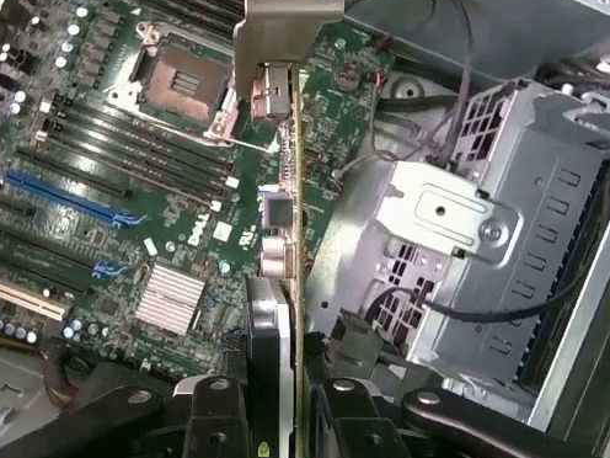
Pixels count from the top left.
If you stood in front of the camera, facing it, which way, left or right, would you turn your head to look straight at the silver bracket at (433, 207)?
Left
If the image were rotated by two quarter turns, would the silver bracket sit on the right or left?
Left
